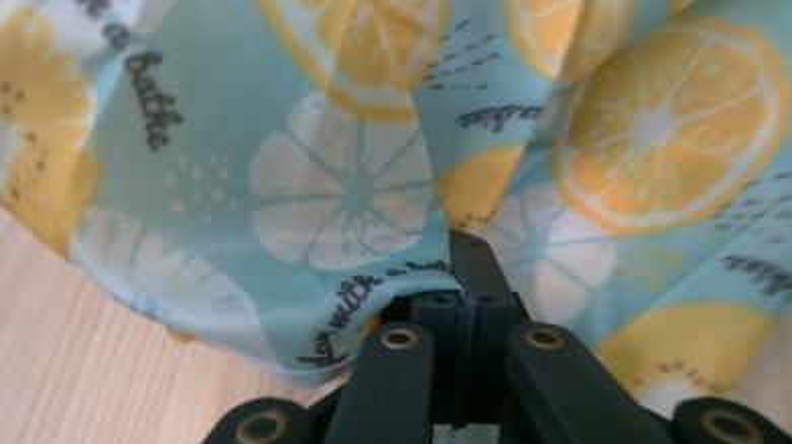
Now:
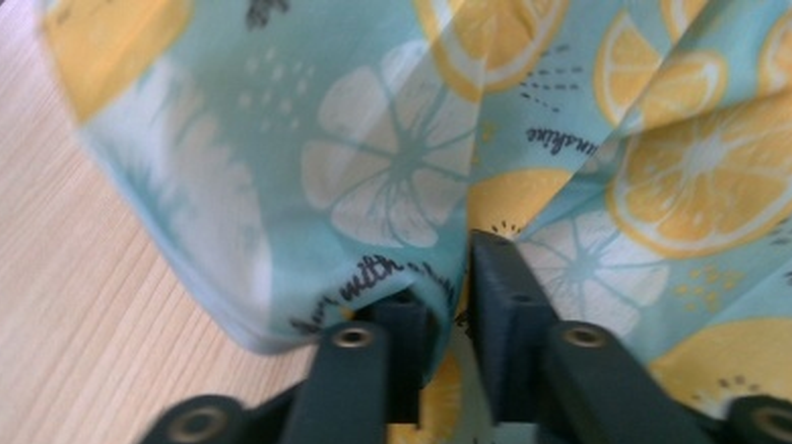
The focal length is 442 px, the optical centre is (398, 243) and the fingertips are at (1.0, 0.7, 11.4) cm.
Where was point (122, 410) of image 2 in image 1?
out of view
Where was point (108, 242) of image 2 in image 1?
[59, 297]
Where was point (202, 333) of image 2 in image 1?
[153, 370]
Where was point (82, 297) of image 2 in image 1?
[42, 355]
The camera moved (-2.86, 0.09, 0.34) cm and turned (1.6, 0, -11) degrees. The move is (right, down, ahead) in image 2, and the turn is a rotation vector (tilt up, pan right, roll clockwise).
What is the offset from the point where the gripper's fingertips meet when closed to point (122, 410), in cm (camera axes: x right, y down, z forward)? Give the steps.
Match in image 1: out of view, so can't triangulate
Estimated depth ≈ 15.9 cm
Right of the camera = (x - centre x) * depth / focal length = (122 - 398) * 15.9 / 442 = -9.9 cm
Down from the camera = (y - centre y) * depth / focal length = (410 - 243) * 15.9 / 442 = 6.0 cm
Offset = (right, down, depth) - fingertips = (-9.9, 6.0, 15.9) - (1.0, 0.7, 11.4) = (-10.9, 5.3, 4.5) cm
Would the fingertips close on that exact spot? no
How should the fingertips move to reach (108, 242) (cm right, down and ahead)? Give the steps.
Match in image 1: (59, 297)
Lens distortion: small
With the camera's turn undone = (59, 297) rotated by (-1.6, 0, 11) degrees = (53, 244)
Disparity in x = 53 - 108 = -55 px
Pixels from centre = 53 - 398 = -345 px
Depth = (focal length * move right - pixels from centre * move ahead) / disparity = (442 * (-2.86) - (-345) * 0.34) / (-55) = (-1264.12 - (-117.3)) / (-55) = -1146.82 / (-55) = 20.9 cm
Right of the camera = (x - centre x) * depth / focal length = (108 - 398) * 20.9 / 442 = -13.7 cm
Down from the camera = (y - centre y) * depth / focal length = (242 - 243) * 20.9 / 442 = 0.0 cm
Offset = (right, down, depth) - fingertips = (-13.7, 0.0, 20.9) - (1.0, 0.7, 11.4) = (-14.7, -0.7, 9.5) cm
Would the fingertips close on that exact spot? no
